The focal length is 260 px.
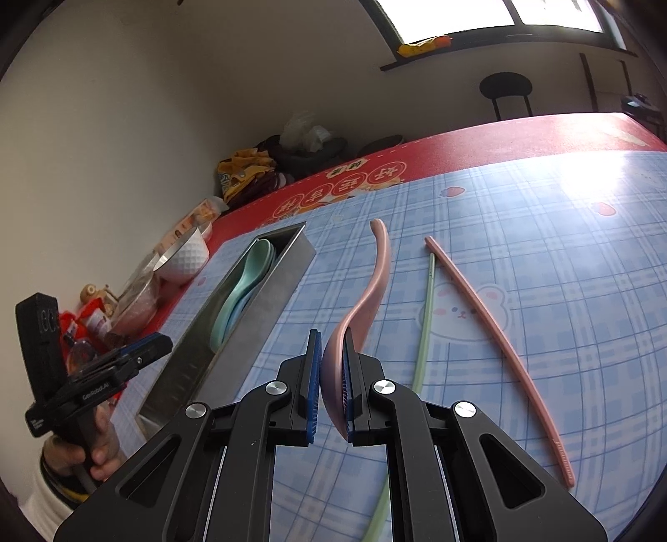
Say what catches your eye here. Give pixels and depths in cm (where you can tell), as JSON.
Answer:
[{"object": "pink spoon", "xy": [367, 296]}, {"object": "green chopstick", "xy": [425, 317], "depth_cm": 17.0}]

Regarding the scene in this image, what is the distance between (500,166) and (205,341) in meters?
0.42

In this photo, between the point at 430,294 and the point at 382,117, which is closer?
the point at 430,294

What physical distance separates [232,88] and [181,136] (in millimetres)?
495

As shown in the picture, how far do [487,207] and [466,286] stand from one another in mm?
109

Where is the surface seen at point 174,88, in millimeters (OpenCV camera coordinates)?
(-723, -885, 800)

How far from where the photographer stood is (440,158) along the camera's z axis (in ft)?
1.13

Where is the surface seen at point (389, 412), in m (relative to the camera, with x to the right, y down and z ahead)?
(0.019, 0.042, 0.070)

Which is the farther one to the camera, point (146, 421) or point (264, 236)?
point (264, 236)

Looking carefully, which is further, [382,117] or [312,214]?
[382,117]

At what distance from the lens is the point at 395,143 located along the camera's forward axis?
3.099 ft

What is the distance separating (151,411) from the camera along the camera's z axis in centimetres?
19.7

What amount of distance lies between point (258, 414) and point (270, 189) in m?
0.91

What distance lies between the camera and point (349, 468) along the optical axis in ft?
0.39

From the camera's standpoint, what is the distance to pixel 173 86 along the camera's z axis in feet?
2.59

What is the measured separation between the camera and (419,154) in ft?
1.28

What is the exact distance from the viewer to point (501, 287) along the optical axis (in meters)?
0.15

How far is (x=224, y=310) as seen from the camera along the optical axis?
266 mm
